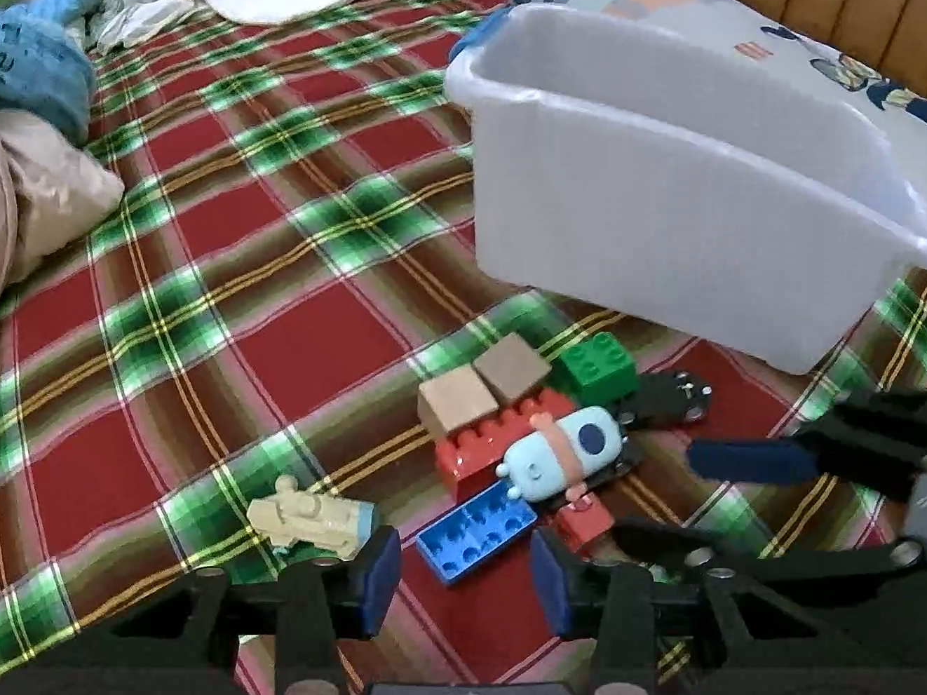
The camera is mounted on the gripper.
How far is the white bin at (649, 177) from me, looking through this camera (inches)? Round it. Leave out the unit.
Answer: 8
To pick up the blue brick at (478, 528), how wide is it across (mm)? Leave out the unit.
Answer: 26
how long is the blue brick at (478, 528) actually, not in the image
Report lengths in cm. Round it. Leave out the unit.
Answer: 5
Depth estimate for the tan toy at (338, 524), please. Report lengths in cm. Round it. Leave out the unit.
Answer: 22
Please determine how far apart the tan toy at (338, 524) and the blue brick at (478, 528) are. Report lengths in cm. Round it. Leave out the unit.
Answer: 6
